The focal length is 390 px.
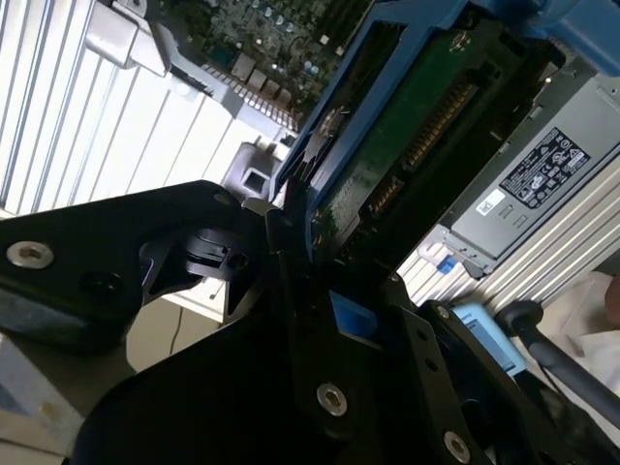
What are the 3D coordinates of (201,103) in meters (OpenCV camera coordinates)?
(-0.130, -0.156, 0.469)

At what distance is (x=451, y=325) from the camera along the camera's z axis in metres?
0.115

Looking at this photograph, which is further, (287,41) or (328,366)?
(287,41)

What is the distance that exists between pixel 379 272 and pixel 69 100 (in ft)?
1.646

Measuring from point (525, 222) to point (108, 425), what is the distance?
1.293 feet

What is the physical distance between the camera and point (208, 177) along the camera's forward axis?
52.1 cm

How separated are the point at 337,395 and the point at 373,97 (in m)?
0.093

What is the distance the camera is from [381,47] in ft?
0.468

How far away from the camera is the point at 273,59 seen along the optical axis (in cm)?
42.7

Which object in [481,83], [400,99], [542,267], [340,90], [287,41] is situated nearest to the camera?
[481,83]

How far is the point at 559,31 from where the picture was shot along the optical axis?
0.270 ft

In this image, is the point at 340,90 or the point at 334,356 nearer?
the point at 334,356

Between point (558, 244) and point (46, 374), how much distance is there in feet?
2.223

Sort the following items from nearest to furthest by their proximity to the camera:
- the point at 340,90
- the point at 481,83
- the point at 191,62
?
the point at 481,83, the point at 340,90, the point at 191,62

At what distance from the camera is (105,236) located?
3.11 inches

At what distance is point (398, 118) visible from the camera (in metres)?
0.111

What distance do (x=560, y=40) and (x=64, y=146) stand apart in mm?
563

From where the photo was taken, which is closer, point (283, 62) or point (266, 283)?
point (266, 283)

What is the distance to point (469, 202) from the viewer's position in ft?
1.188

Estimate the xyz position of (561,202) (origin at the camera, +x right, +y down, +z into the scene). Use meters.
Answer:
(0.239, -0.026, 0.359)

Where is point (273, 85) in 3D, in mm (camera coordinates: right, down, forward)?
(-38, -161, 427)

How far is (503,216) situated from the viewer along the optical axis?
0.363 meters

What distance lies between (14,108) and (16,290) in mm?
544
